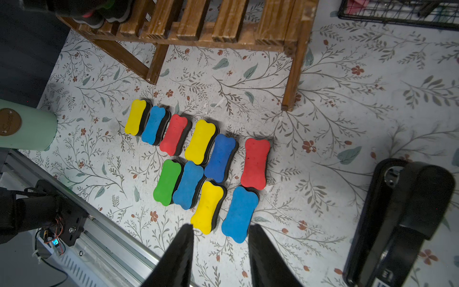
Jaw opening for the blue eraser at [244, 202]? 3.5 cm
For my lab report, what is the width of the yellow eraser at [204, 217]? 3.5 cm
